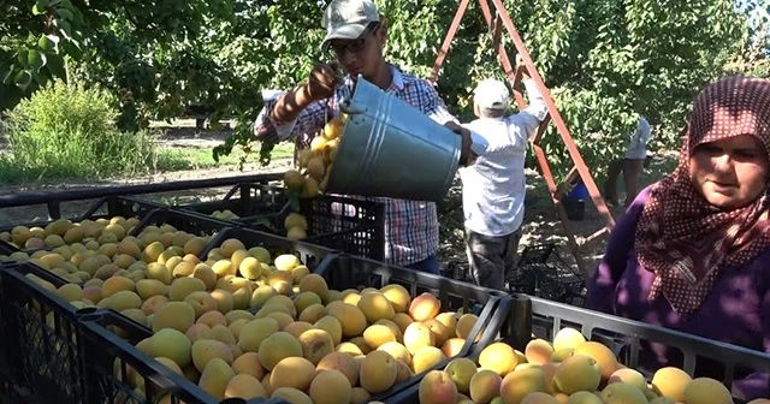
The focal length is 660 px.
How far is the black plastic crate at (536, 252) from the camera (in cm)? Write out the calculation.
Endpoints: (519, 256), (555, 251)
Physical span ≈ 28.3 cm
Span in pixels = √((555 − 519)² + (256 − 251)²) = 36 px
Distance = focal length × physical span / span in pixels = 660 × 28.3 / 36 = 518.8 cm
